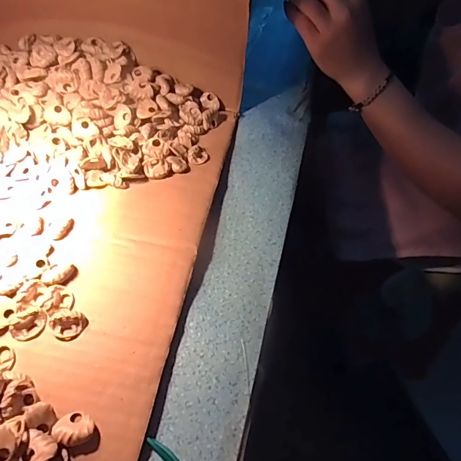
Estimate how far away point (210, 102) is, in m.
0.429
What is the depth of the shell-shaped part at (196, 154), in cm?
38.7
